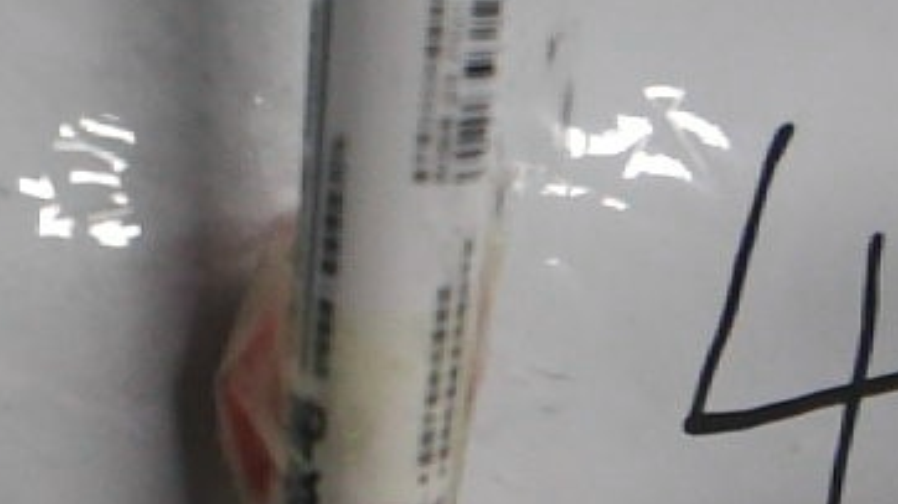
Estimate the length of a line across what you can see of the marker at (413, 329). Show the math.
True size ≈ 1.5 cm
Edges: (291, 321), (481, 334)
Apparent size = √((481 − 291)² + (334 − 321)²) = 190 px
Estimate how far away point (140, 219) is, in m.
0.12
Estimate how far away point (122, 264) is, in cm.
12.4
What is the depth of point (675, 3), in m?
0.14
